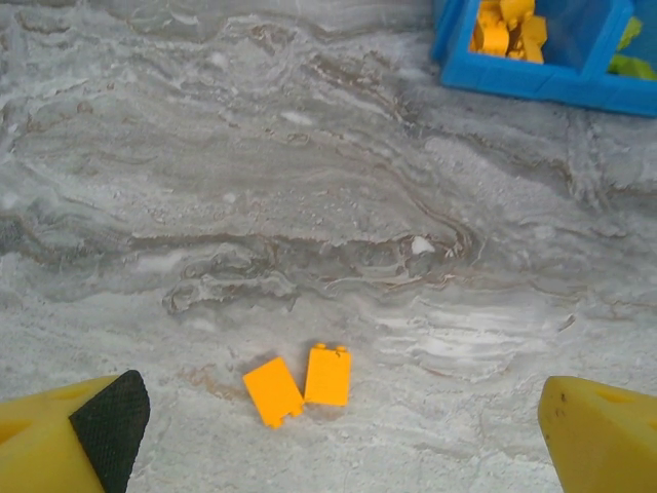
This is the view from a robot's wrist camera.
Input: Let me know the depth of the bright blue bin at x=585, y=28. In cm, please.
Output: 41.9 cm
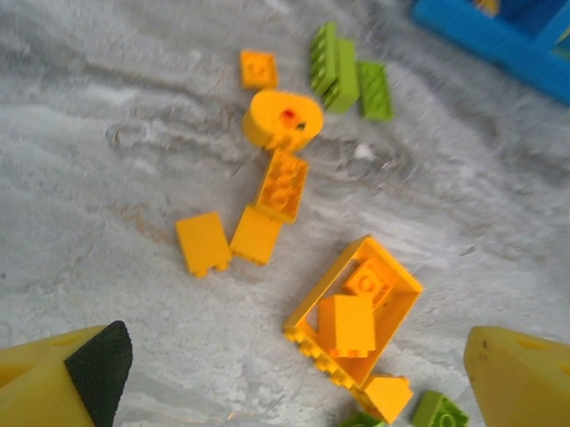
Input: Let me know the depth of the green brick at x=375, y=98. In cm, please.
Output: 35.2 cm
